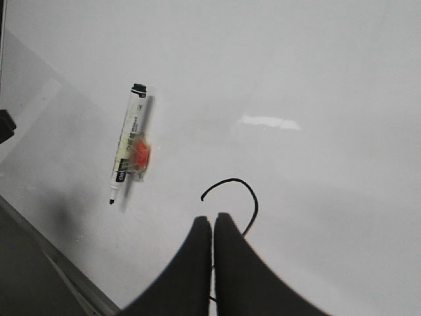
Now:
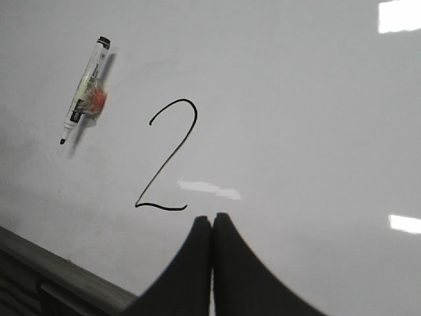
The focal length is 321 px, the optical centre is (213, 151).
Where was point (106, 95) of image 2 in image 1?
[149, 147]
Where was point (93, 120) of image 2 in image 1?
[140, 176]
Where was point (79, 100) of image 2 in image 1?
[122, 159]
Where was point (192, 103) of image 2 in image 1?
[249, 186]
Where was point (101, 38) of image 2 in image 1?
[135, 86]
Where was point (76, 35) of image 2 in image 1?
[109, 64]
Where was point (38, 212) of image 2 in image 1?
[101, 260]
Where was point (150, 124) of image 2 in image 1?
[202, 199]
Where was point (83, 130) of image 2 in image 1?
[131, 184]
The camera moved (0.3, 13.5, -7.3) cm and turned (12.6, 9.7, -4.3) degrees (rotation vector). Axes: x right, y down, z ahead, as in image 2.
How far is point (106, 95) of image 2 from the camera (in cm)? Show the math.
Match in image 1: (149, 147)
Lens distortion: small
Corrected for the turn = (149, 147) rotated by (-12.6, -9.7, 4.3) degrees = (86, 213)
Disparity in y = 213 - 95 = 118 px
Pixels from centre = 213 - 151 = 62 px
Depth = (focal length · move down - pixels from centre · move ahead) / disparity = (321 · 13.5 - 62 · (-7.3)) / 118 = (4333.5 - (-452.6)) / 118 = 4786.1 / 118 = 40.6 cm
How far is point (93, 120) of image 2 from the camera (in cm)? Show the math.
Match in image 1: (140, 176)
Lens distortion: small
Corrected for the turn = (140, 176) rotated by (-12.6, -9.7, 4.3) degrees = (71, 245)
Disparity in y = 245 - 120 = 125 px
Pixels from centre = 245 - 151 = 94 px
Depth = (focal length · move down - pixels from centre · move ahead) / disparity = (321 · 13.5 - 94 · (-7.3)) / 125 = (4333.5 - (-686.2)) / 125 = 5019.7 / 125 = 40.2 cm
